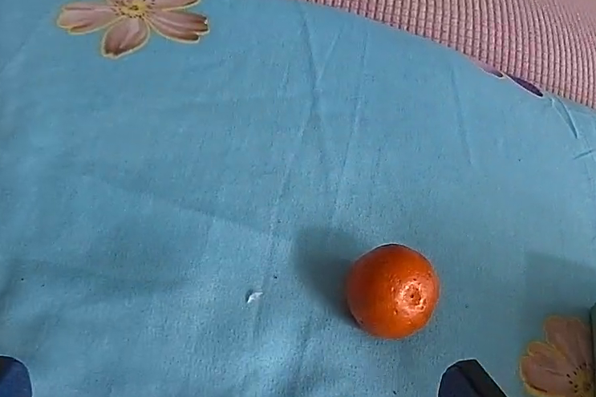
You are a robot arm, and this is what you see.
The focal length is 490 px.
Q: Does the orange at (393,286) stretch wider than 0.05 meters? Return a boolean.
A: False
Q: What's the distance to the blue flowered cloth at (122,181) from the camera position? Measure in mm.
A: 205 millimeters.
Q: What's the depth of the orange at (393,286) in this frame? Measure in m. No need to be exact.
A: 0.17 meters.
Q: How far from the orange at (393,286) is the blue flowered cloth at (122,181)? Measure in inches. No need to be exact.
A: 5 inches.
